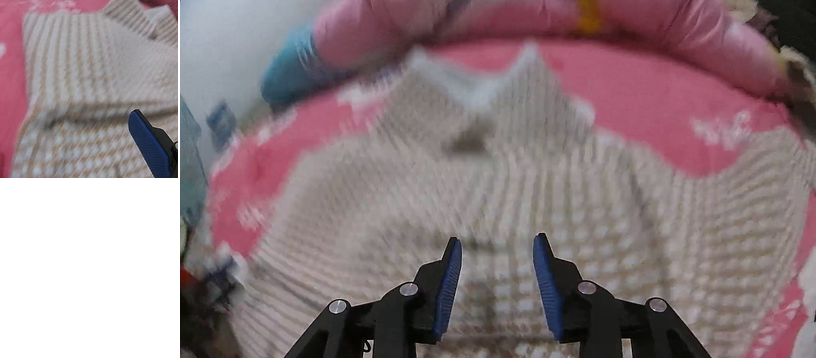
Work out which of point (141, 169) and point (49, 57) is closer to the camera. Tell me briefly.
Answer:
It looks like point (141, 169) is nearer.
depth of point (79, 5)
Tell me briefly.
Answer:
About 39.1 cm.
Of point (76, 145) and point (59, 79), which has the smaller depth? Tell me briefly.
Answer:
Point (76, 145) is nearer.
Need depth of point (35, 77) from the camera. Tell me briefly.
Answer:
It's 17.0 cm away.
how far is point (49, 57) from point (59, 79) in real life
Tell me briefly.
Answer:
My estimate is 3.7 cm.
